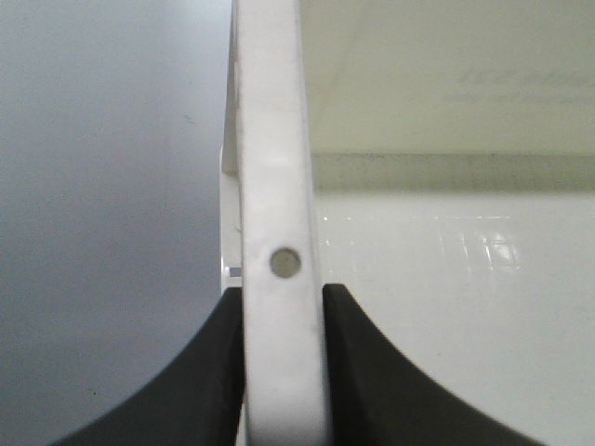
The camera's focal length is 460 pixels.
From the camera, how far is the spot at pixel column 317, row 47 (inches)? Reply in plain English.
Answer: Relative to the camera, the spot at pixel column 317, row 47 sits at a depth of 8.5 inches.
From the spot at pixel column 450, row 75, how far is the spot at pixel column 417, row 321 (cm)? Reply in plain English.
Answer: Between the spot at pixel column 450, row 75 and the spot at pixel column 417, row 321, the distance is 15.8 centimeters.
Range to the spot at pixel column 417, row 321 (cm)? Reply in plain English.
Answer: The spot at pixel column 417, row 321 is at a depth of 30.9 centimeters.
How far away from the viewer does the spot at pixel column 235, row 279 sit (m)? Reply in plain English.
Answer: The spot at pixel column 235, row 279 appears at a camera distance of 0.336 meters.
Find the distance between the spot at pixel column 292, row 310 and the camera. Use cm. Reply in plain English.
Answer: In this image, the depth of the spot at pixel column 292, row 310 is roughly 9.1 centimeters.
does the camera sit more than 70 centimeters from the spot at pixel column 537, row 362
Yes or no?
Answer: No.
